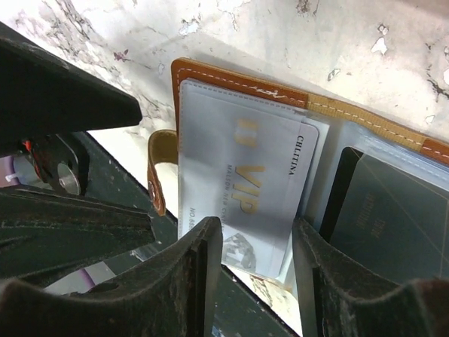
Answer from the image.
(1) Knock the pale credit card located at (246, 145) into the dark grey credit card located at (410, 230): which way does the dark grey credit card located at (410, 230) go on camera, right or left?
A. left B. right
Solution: B
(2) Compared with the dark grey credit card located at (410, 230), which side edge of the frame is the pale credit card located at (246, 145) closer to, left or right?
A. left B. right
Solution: A
